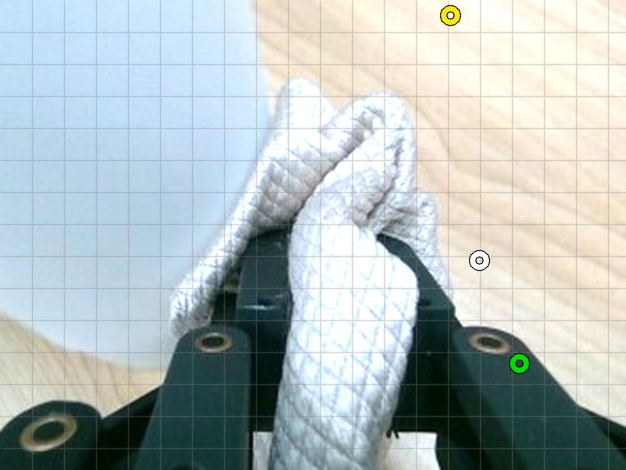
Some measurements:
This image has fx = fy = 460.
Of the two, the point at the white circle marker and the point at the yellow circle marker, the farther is the point at the yellow circle marker.
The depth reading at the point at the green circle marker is 6.7 centimetres.
